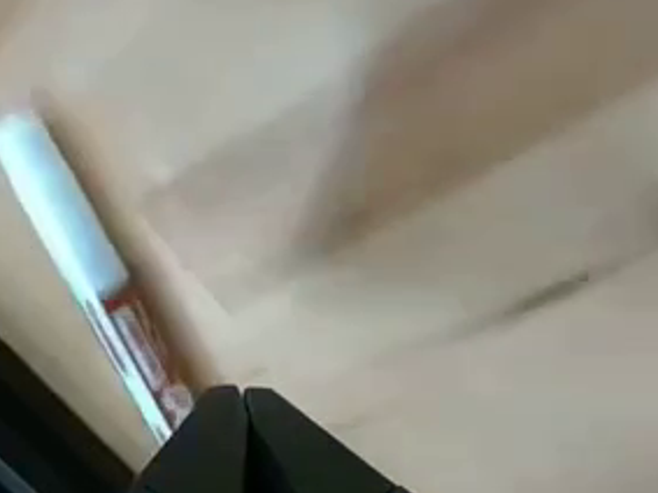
Tell me the distance between the camera and pixel column 338, row 259.
(A) 10.7 centimeters
(B) 21.0 centimeters
A

pixel column 203, row 382 vs pixel column 489, row 219, which is further away
(A) pixel column 203, row 382
(B) pixel column 489, row 219
A

Distance of pixel column 289, row 426 from the lens?
(A) 9.0 centimeters
(B) 18.2 centimeters
A

Pixel column 182, row 477 vs pixel column 531, row 201: is the first one nearer the camera?
(A) Yes
(B) No
A

Find the distance between pixel column 494, row 26 and the camera.
(A) 8.6 centimeters
(B) 18.8 centimeters
A

Estimate how far pixel column 182, row 477 lies from pixel column 203, row 382 in the physical scene.
(A) 3.3 centimeters
(B) 5.4 centimeters
B

